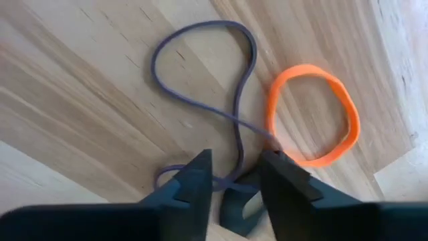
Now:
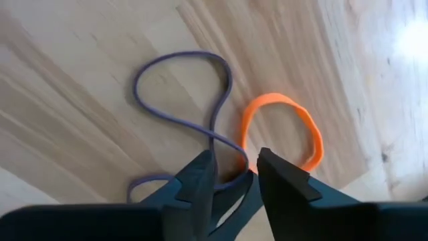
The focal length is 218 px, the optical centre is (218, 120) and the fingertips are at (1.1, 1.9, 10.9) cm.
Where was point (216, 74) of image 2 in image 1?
[238, 46]
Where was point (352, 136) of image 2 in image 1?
[394, 109]
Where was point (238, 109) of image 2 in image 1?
[264, 84]
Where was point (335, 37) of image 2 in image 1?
out of view
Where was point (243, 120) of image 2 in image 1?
[270, 97]
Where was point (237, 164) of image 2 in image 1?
[264, 149]
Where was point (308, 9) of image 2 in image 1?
out of view
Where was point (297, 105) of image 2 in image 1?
[330, 76]
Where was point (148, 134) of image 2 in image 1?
[169, 118]
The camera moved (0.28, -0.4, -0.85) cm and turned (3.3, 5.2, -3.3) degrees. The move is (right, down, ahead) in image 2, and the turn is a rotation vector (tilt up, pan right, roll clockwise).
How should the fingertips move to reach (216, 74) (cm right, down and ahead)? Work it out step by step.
In image 1: (238, 46)
Lens distortion: small
Corrected for the turn = (238, 46) rotated by (-3.3, -5.2, 3.3) degrees = (222, 61)
Parallax in y = 61 - 74 = -13 px
Pixels from centre = 61 - 120 = -59 px
Depth = (focal length * move down - pixels from centre * move ahead) / parallax = (218 * (-0.4) - (-59) * (-0.85)) / (-13) = (-87.2 - 50.15) / (-13) = -137.35 / (-13) = 10.6 cm
Right of the camera = (x - centre x) * depth / focal length = (216 - 218) * 10.6 / 218 = -0.1 cm
Down from the camera = (y - centre y) * depth / focal length = (74 - 120) * 10.6 / 218 = -2.2 cm
From the fingertips = (right, down, depth) - fingertips = (-0.1, -2.2, 10.6) - (1.1, 1.9, 10.9) = (-1.2, -4.1, -0.3) cm
Is that point where the fingertips would close? no
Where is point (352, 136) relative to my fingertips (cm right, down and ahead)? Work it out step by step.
In image 1: (394, 109)
Lens distortion: small, but the parallax is too slight for a reliable depth
Estimated depth: about 14.9 cm
Right of the camera = (x - centre x) * depth / focal length = (352 - 218) * 14.9 / 218 = 9.2 cm
Down from the camera = (y - centre y) * depth / focal length = (136 - 120) * 14.9 / 218 = 1.1 cm
From the fingertips = (right, down, depth) - fingertips = (9.2, 1.1, 14.9) - (1.1, 1.9, 10.9) = (8.1, -0.8, 4.0) cm
Is that point where the fingertips would close? no
